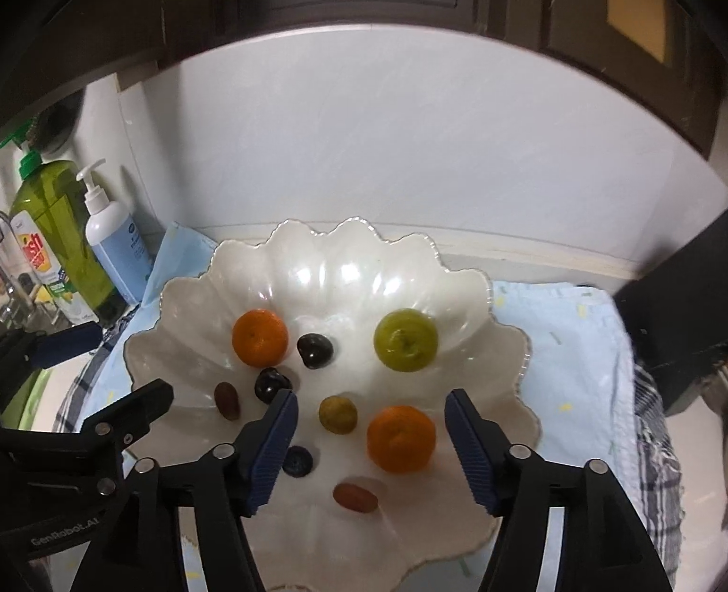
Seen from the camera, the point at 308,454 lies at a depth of 0.167 m.
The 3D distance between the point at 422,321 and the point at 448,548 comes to 0.146 m.
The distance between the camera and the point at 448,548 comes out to 0.093 m.
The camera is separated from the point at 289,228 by 0.259 m.
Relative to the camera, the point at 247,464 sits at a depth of 0.068 m.
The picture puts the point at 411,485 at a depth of 0.153 m.
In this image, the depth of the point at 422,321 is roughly 0.200 m.
